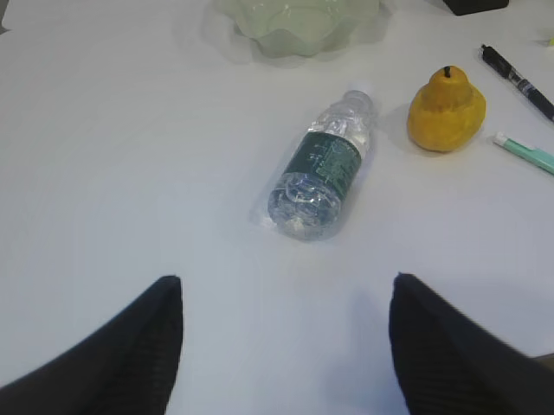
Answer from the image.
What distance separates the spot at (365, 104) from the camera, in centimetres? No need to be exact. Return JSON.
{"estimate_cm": 43}

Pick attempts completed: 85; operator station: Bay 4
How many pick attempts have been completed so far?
85 pick attempts

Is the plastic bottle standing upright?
No, it's on its side

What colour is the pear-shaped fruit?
Yellow

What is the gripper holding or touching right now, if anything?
Nothing

